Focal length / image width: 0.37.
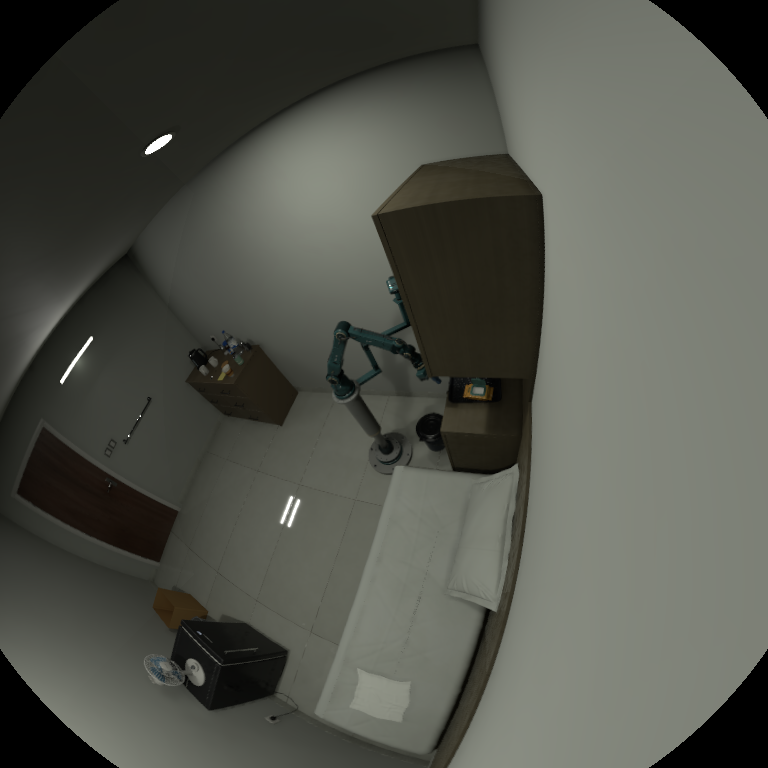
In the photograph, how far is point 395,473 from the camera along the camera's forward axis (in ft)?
5.654

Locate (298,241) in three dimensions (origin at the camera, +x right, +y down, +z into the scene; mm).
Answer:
(-538, -897, 1559)

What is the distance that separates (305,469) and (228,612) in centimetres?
168.7

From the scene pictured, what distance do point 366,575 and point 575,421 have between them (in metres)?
1.496

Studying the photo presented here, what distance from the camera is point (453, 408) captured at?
1454 millimetres

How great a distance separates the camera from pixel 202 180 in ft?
4.056

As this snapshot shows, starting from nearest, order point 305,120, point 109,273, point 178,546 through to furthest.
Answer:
point 305,120
point 109,273
point 178,546

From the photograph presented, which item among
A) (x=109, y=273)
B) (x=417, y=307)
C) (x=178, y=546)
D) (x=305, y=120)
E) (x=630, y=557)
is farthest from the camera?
(x=178, y=546)

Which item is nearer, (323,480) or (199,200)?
(199,200)

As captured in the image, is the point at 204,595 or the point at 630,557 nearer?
the point at 630,557

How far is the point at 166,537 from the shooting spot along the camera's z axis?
238.5cm

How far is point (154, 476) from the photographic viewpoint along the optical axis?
2388 millimetres

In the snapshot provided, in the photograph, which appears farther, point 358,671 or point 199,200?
point 199,200

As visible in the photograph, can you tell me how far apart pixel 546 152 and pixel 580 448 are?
1.588 ft

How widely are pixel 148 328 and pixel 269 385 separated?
164.6 cm

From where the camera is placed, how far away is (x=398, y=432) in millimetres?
2445

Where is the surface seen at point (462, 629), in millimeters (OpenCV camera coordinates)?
(400, 1251, 1008)

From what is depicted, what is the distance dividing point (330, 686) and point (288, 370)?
2821 millimetres

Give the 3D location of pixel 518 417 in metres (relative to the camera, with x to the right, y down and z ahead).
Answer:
(0.672, 0.167, 1.290)

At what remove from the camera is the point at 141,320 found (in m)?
2.248

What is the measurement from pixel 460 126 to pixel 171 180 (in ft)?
4.962

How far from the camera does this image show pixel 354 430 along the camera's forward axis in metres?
2.612

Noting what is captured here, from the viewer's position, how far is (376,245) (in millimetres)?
1470
